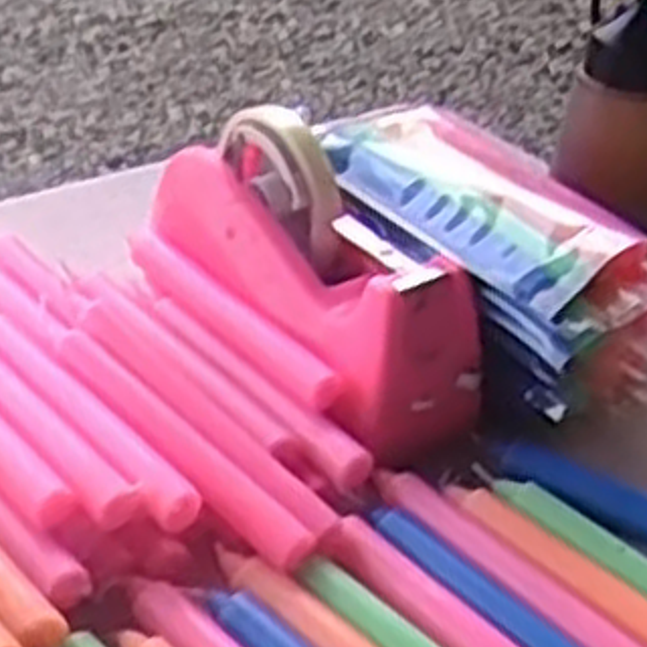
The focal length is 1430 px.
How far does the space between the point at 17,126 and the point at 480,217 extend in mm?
1747

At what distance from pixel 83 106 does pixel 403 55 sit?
585 mm

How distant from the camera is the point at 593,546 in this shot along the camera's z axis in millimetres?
593

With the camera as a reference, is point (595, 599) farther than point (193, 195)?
No

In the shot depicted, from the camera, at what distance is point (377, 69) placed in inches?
98.28

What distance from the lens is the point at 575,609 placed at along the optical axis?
1.853 ft

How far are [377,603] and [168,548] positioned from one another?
0.283ft

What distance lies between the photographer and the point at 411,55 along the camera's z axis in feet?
8.40

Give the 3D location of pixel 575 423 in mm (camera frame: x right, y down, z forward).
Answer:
(114, 45, 646)

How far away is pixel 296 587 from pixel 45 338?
0.16 m

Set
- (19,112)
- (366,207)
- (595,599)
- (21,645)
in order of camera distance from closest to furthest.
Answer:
1. (21,645)
2. (595,599)
3. (366,207)
4. (19,112)

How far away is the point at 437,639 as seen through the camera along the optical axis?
54.6 centimetres

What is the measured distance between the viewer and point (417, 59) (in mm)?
2540

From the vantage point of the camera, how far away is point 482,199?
64.2 cm

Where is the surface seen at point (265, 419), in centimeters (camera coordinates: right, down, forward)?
(-2.5, 4.1, 61.6)

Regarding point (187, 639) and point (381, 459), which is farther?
point (381, 459)

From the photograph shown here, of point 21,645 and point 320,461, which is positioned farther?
point 320,461

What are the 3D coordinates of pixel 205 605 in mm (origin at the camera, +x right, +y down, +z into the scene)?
(-45, 107, 548)

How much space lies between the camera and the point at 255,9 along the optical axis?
8.753 feet

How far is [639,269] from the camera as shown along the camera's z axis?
2.118 feet

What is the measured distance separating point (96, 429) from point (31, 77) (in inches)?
75.63

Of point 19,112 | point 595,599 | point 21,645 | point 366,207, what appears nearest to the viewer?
point 21,645

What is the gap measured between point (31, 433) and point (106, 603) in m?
0.07
